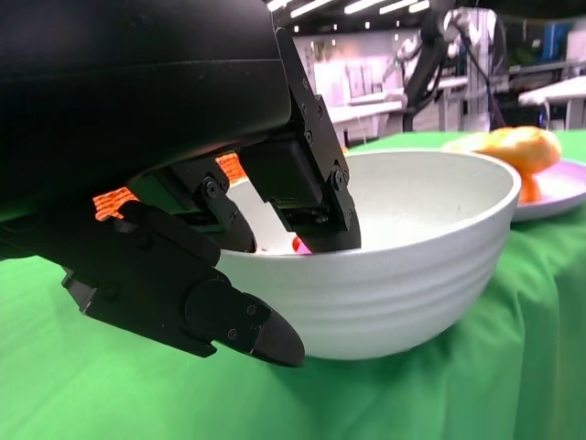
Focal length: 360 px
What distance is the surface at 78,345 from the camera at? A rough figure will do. 11 in.
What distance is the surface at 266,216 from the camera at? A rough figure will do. 13 in.
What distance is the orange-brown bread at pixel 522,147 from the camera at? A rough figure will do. 13 in.
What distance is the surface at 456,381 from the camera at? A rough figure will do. 7 in.
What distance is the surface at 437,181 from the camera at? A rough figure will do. 12 in.
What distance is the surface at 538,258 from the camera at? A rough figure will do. 11 in.
